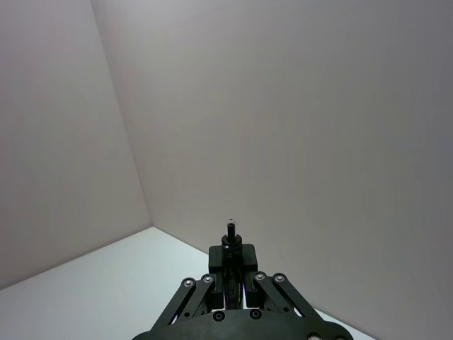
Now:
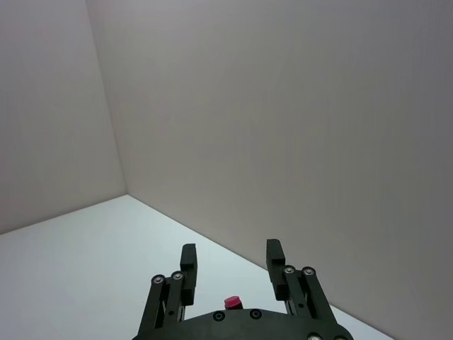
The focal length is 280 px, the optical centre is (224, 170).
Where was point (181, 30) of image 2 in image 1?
[189, 72]
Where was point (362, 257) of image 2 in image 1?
[383, 279]
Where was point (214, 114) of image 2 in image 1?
[226, 146]
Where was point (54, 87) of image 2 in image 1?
[80, 132]
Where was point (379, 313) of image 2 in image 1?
out of view
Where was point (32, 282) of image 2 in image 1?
[68, 319]
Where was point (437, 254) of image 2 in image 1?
out of view
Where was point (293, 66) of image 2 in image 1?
[294, 99]
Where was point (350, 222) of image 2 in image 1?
[367, 244]
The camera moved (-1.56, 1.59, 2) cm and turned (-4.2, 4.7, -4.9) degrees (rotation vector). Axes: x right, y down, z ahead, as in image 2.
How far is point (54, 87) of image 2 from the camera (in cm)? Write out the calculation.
Same point in image 1: (80, 132)
Lens distortion: small
Without the rotation = (80, 132) rotated by (4.2, -4.7, 4.9) degrees = (52, 94)
Parallax in y = 94 - 87 = 7 px, too small to triangulate
Estimated depth ≈ 73.1 cm
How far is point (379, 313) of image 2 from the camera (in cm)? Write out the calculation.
Same point in image 1: out of view, so can't triangulate
Estimated depth ≈ 35.8 cm
